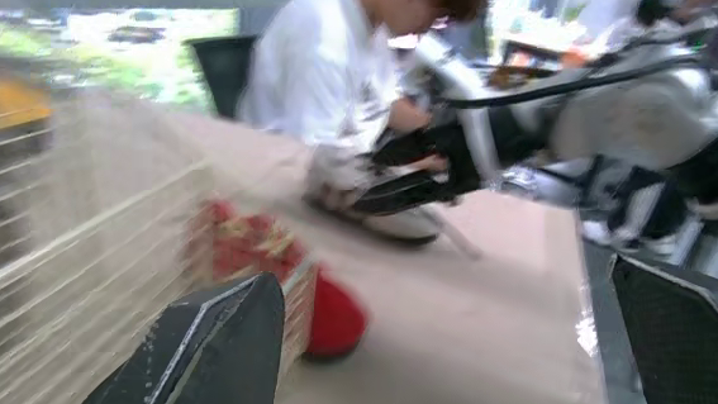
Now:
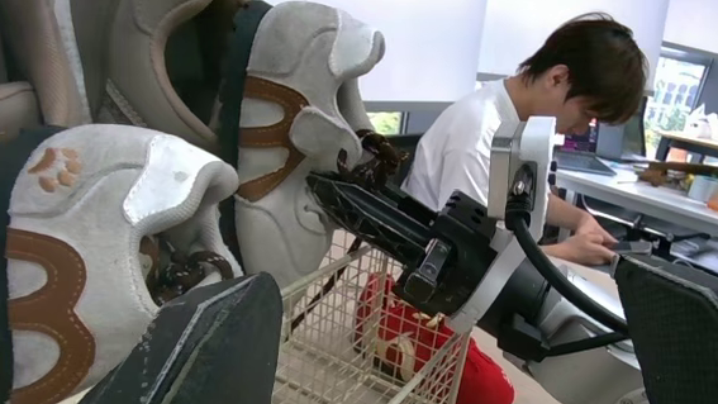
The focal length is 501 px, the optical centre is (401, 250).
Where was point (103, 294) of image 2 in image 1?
out of view
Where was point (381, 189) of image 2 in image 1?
moved
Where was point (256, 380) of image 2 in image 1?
on the gripper
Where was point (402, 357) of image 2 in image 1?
hidden
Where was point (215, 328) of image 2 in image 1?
on the gripper
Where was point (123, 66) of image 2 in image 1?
out of view
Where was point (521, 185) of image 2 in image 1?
moved
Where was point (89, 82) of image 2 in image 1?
out of view
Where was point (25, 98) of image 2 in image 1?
out of view
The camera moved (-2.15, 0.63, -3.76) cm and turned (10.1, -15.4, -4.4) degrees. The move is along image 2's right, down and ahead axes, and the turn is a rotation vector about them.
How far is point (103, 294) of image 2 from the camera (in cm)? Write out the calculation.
In image 1: out of view, so can't triangulate
Depth ≈ 15.5 cm
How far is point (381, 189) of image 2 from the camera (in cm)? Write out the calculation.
In image 1: it moved, so can't triangulate
Depth ≈ 25.6 cm
